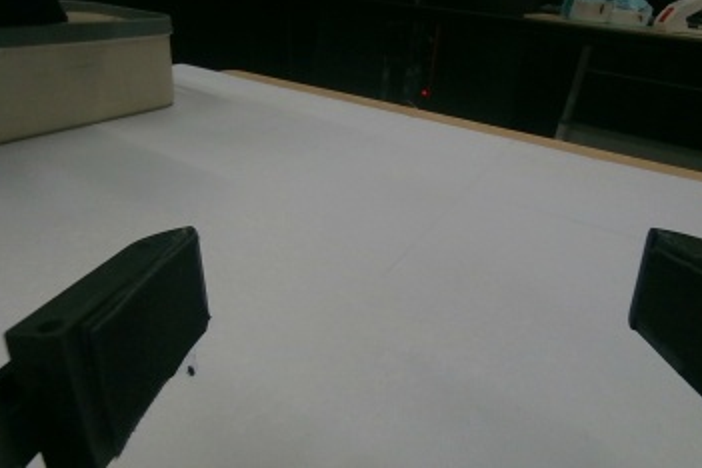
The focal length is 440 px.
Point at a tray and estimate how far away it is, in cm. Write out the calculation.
Position in the image: (57, 87)
Edges: (51, 25), (73, 127)
Size in the image = √((73 - 51)² + (127 - 25)²) = 104 px
Real size ≈ 8.3 cm
Distance from the camera = focal length · real size / size in the image = 440 · 8.3 / 104 = 35.1 cm
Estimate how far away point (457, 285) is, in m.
0.240
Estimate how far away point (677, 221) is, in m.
0.329
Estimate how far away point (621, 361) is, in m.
0.202
